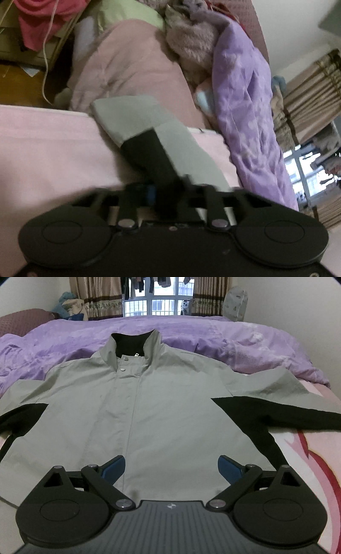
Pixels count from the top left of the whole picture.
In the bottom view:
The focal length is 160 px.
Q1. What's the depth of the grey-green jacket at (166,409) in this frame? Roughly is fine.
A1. 267 mm.

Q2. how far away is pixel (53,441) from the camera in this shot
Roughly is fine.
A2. 181 mm.

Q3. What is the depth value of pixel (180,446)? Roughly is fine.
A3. 210 mm.

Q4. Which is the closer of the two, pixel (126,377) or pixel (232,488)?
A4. Pixel (232,488).

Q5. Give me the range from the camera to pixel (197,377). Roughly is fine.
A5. 352 mm.

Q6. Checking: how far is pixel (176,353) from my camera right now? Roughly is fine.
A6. 375 mm.

